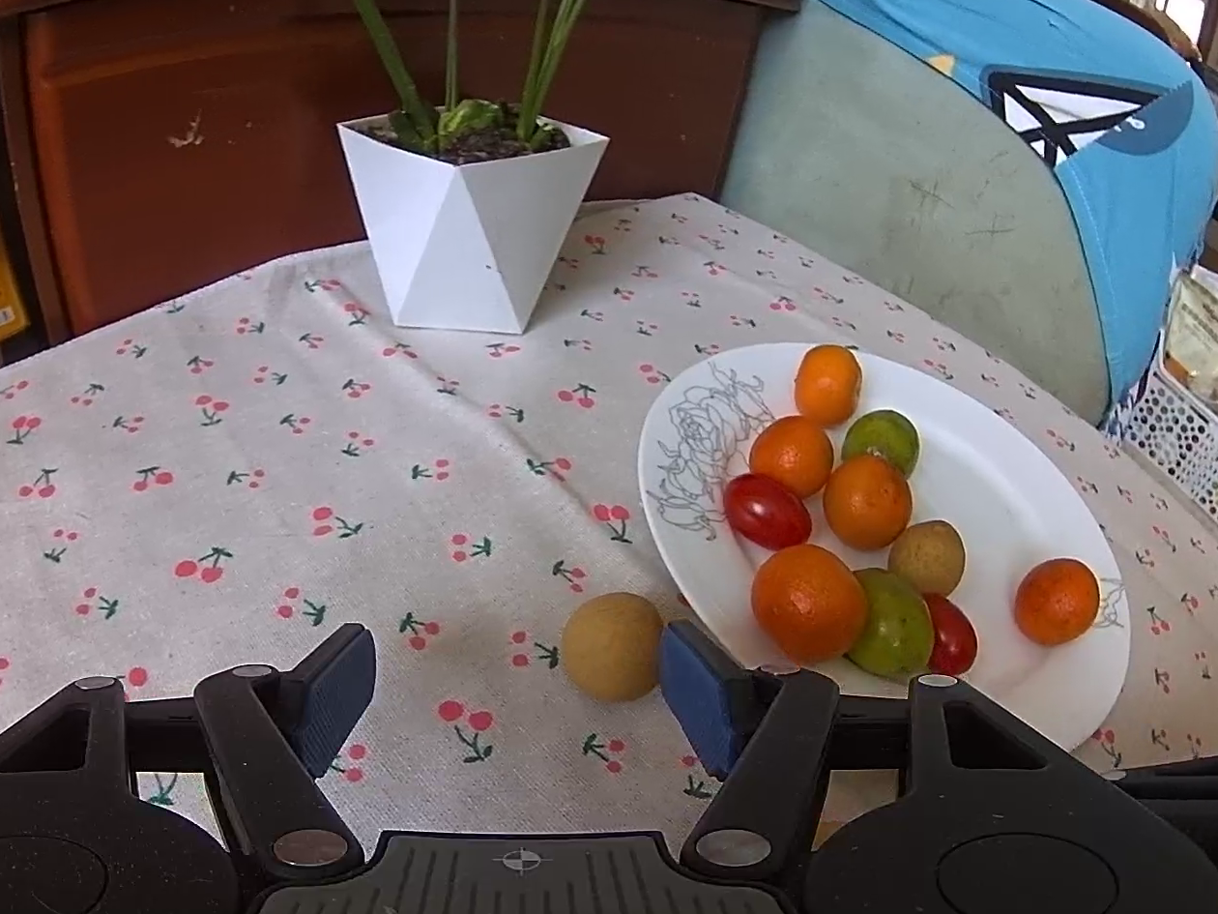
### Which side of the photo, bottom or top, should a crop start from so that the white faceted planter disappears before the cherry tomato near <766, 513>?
top

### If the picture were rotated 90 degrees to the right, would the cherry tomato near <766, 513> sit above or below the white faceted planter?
below

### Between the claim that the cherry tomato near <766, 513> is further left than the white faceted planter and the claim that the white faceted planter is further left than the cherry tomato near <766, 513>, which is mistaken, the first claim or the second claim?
the first claim

